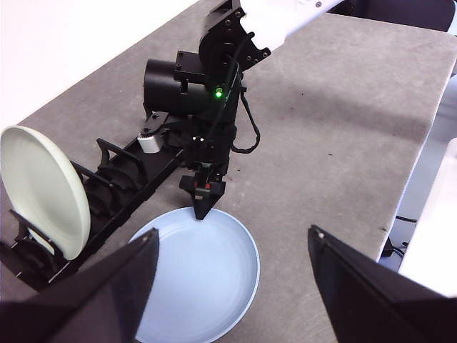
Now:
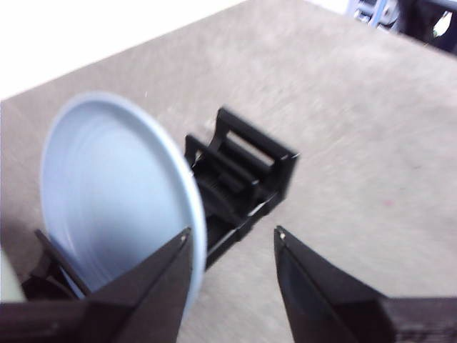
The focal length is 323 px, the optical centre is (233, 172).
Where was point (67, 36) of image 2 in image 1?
[61, 65]
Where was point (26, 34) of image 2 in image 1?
[35, 69]
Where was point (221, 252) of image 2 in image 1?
[177, 164]
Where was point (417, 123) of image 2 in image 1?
[306, 67]
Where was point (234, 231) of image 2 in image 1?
[182, 150]
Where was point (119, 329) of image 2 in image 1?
on the gripper
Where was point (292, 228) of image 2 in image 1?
hidden
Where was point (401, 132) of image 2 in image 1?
[294, 75]
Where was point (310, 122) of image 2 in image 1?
hidden
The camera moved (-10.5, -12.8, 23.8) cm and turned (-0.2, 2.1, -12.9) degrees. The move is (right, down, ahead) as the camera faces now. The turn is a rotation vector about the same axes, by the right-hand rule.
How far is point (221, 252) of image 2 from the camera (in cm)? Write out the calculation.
Match in image 1: (177, 164)
Lens distortion: small
With the camera's turn undone = (177, 164) rotated by (0.2, -2.1, 12.9) degrees = (168, 149)
Shift in y = 149 - 252 = -103 px
Pixels from centre = 149 - 172 = -23 px
Depth = (focal length · move down - pixels from centre · move ahead) / shift = (323 · (-12.8) - (-23) · 23.8) / (-103) = (-4134.4 - (-547.4)) / (-103) = -3587 / (-103) = 34.8 cm
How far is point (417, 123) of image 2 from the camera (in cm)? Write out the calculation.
Match in image 1: (306, 67)
Lens distortion: small
With the camera's turn undone = (306, 67) rotated by (0.2, -2.1, 12.9) degrees = (315, 84)
Shift in x = 315 - 417 = -102 px
Pixels from centre = 315 - 233 = 82 px
Depth = (focal length · move right - pixels from centre · move ahead) / shift = (323 · (-10.5) - 82 · 23.8) / (-102) = (-3391.5 - 1951.6) / (-102) = -5343.1 / (-102) = 52.4 cm
